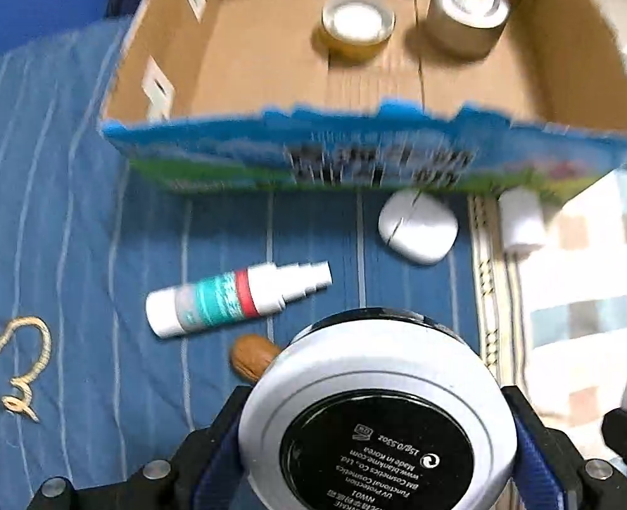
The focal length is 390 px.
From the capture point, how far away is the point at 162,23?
0.233m

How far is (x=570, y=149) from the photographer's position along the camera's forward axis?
195mm

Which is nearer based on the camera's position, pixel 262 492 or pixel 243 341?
pixel 262 492

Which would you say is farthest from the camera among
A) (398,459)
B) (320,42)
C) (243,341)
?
(320,42)

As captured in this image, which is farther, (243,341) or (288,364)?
(243,341)

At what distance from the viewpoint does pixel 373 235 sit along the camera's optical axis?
0.928ft

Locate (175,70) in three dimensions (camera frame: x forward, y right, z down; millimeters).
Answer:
(270, -114, -146)

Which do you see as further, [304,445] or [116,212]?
[116,212]

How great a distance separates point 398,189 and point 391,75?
0.112 meters

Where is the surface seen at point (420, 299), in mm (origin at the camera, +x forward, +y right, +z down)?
(270, 76, 32)

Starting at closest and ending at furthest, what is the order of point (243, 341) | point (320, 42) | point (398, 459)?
point (398, 459) < point (243, 341) < point (320, 42)

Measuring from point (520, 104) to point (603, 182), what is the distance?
0.106m

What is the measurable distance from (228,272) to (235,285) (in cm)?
2.6

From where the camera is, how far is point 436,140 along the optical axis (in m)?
0.209

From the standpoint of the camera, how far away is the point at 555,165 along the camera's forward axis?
0.719 feet

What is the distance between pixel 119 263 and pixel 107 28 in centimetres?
29.6

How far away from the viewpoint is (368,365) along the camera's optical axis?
84 millimetres

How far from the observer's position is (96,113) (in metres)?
0.327

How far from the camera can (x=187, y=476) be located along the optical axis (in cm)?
7.3

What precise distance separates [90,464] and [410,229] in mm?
329

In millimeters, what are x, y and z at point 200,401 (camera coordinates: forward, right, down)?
(266, -87, 106)

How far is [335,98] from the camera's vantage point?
12.11 inches

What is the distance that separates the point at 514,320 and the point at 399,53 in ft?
0.828
